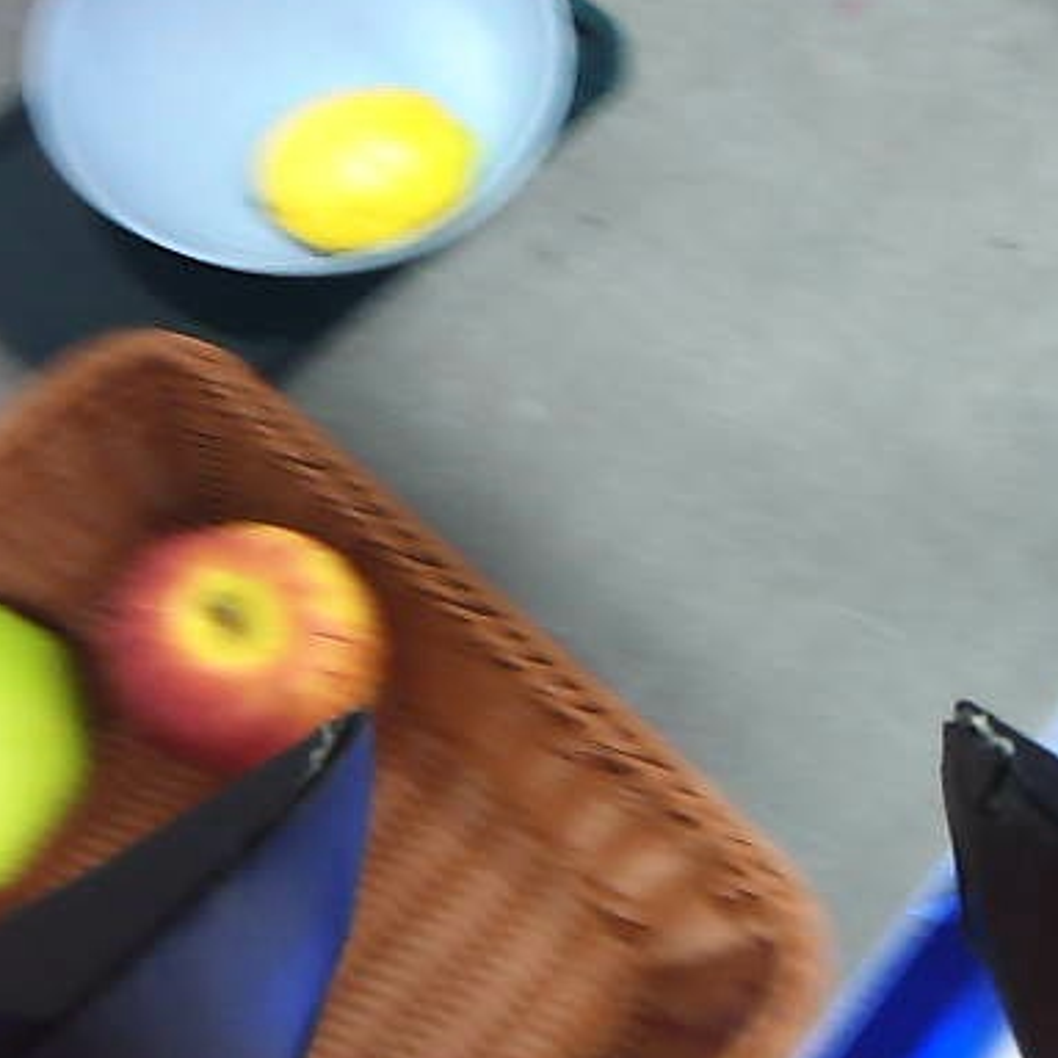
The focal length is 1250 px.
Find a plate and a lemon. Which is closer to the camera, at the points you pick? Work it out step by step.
Plate: at (203, 29), depth ≈ 53.1 cm
Lemon: at (366, 164), depth ≈ 44.3 cm
Compare the depths: 44.3 < 53.1
Answer: lemon
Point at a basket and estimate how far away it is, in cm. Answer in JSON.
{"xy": [562, 935], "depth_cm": 38.8}
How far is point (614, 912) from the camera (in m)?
0.387
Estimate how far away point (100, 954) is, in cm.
8.3
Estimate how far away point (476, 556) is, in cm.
44.4
